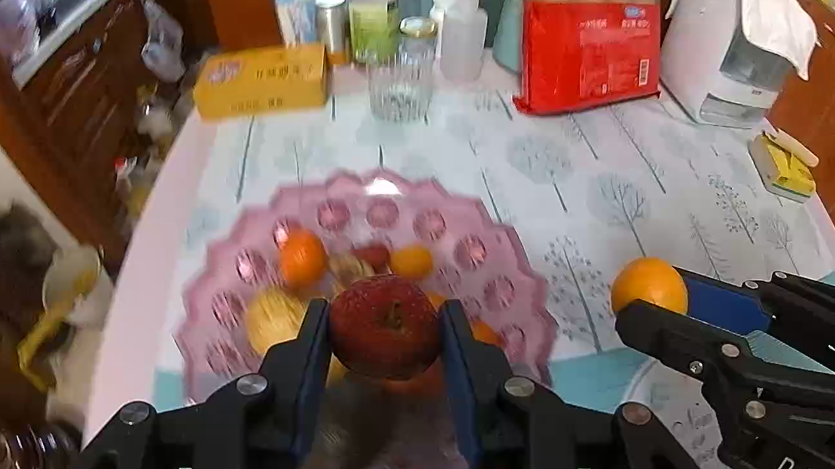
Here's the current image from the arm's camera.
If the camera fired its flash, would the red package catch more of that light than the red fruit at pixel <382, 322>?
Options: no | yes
no
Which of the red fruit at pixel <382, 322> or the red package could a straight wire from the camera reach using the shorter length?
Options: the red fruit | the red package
the red fruit
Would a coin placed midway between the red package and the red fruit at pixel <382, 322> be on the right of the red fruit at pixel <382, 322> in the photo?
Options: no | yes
yes
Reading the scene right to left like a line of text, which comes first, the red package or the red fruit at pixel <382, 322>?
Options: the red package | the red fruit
the red package
